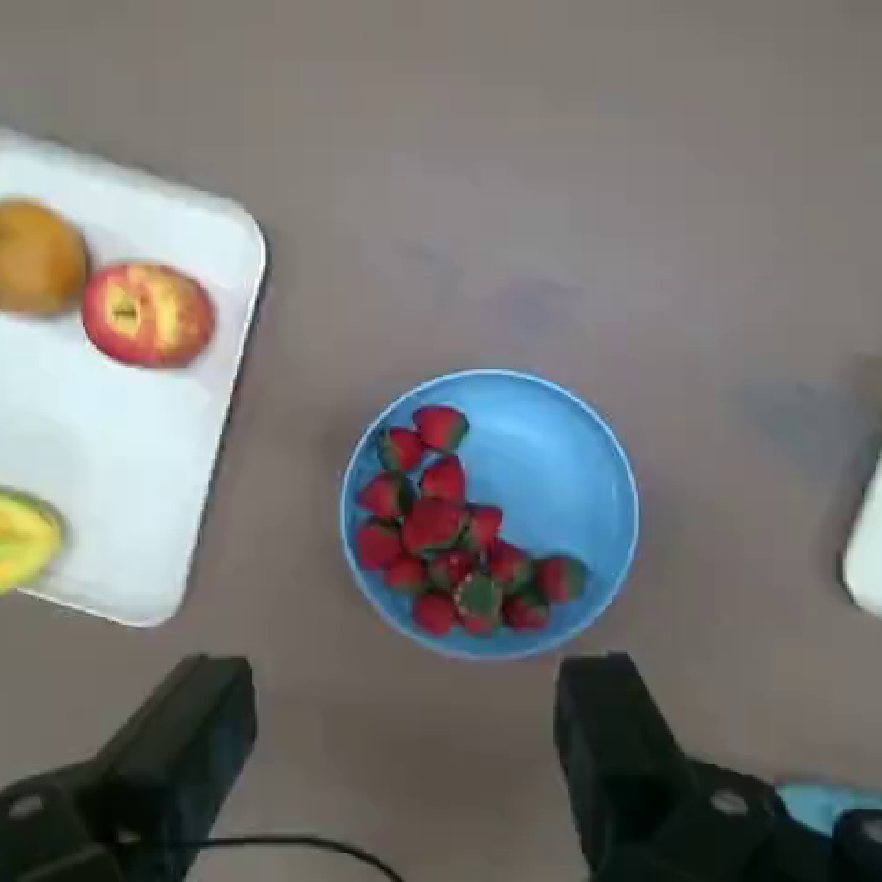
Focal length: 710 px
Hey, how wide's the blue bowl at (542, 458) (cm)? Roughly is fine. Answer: About 20 centimeters.
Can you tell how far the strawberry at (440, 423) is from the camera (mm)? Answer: About 461 millimeters.
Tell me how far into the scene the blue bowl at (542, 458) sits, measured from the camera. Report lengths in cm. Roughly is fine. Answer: About 49 centimeters.
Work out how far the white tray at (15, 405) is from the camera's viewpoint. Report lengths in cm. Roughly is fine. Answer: About 50 centimeters.
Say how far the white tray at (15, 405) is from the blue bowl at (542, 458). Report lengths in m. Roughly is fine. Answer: About 0.38 meters.
